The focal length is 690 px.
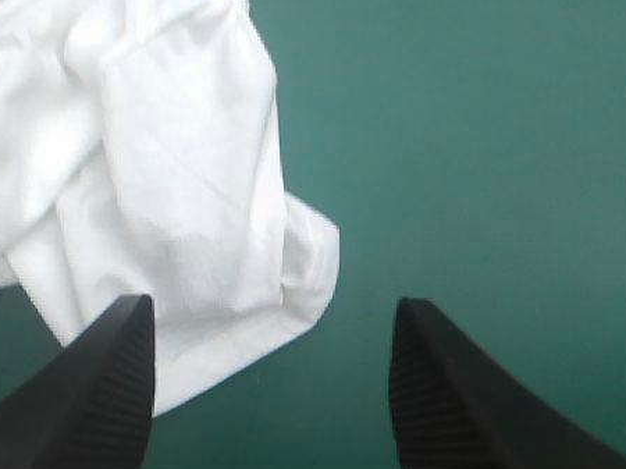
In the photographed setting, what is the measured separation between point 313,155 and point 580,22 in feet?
0.47

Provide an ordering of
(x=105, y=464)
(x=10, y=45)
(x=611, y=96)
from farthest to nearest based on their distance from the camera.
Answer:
(x=611, y=96), (x=10, y=45), (x=105, y=464)

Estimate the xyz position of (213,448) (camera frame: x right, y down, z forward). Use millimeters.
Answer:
(-43, 92, 307)

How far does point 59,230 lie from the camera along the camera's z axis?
0.30 m

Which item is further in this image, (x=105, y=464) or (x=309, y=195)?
(x=309, y=195)

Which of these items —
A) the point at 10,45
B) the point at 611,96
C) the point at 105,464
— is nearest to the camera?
the point at 105,464

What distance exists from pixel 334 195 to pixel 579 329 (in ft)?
0.41

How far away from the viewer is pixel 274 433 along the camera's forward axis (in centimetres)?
31.1

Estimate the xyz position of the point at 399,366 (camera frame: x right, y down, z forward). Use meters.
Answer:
(0.014, 0.022, 0.118)

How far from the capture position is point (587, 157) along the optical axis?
0.33 metres

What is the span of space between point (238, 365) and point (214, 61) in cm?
13.6

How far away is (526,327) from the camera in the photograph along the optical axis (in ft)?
1.07

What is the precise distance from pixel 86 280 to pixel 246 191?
0.08m

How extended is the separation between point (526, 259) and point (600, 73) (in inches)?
3.78

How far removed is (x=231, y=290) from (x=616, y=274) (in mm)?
176

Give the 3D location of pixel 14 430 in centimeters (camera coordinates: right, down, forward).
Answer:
(-3.3, 2.2, 7.8)

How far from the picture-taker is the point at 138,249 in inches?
11.81

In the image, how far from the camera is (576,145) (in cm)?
33.0

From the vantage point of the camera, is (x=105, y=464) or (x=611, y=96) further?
(x=611, y=96)

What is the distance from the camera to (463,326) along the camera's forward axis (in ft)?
1.06

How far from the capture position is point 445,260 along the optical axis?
322mm

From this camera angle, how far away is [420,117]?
32.2cm
